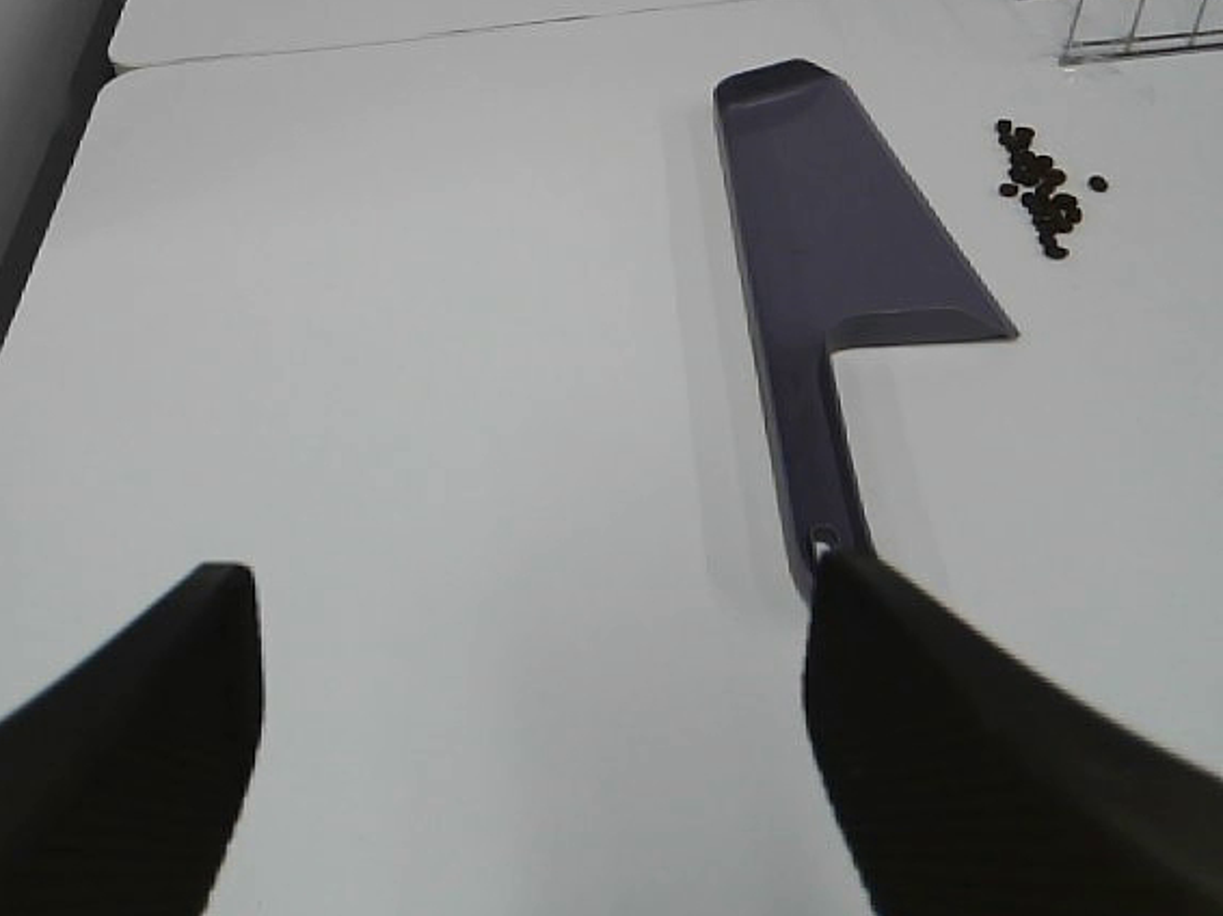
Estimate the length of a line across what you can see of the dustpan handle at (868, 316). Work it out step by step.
Physical size ≈ 11.4 cm
Edges: (752, 336), (993, 296)
Apparent size = √((993 - 752)² + (336 - 296)²) = 244 px
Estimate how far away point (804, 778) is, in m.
0.357
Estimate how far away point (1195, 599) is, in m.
0.389
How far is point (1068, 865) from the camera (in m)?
0.069
